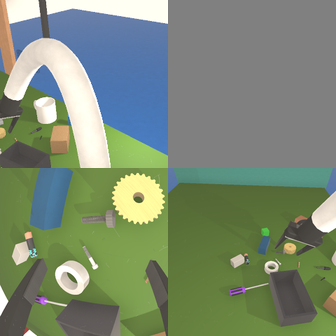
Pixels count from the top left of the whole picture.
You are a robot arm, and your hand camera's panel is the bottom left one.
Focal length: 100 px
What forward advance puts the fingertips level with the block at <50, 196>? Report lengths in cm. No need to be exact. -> 6
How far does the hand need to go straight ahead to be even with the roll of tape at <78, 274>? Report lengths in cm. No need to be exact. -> 3
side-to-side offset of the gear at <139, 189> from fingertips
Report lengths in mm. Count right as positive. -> 38
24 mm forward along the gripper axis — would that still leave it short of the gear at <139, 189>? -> yes
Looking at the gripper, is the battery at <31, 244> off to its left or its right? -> left
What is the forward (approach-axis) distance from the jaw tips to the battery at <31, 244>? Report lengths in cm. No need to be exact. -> 8
